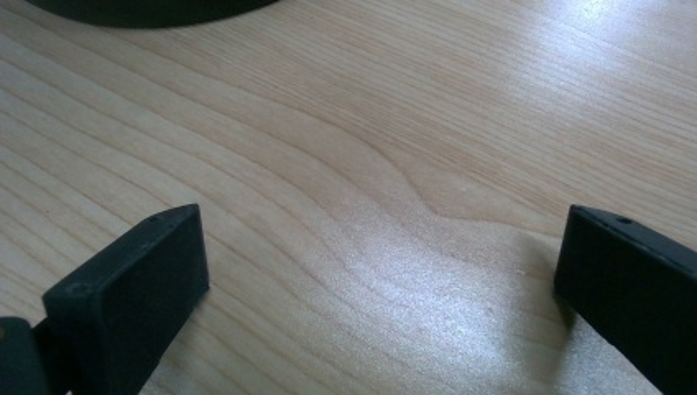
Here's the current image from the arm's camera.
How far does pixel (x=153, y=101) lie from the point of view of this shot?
Pixel (x=153, y=101) sits 13.6 cm from the camera.
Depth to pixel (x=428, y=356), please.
The camera sees pixel (x=428, y=356) at a depth of 9.7 cm.
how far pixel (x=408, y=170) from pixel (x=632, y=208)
Measured point to point, pixel (x=408, y=170) and pixel (x=632, y=208) are 7.4 cm apart.
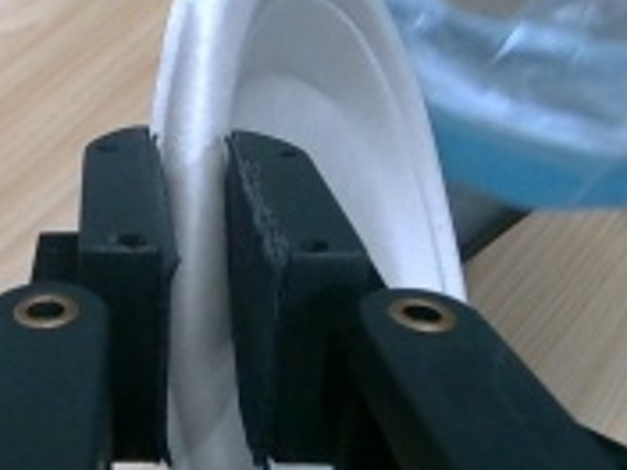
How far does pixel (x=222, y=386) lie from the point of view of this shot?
Pixel (x=222, y=386) sits 10.1 cm from the camera.
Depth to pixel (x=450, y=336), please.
The camera sees pixel (x=450, y=336) at a depth of 7.9 cm.
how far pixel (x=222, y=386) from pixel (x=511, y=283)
Measured point to point, pixel (x=222, y=386) and pixel (x=511, y=283) are 44.5 cm apart.
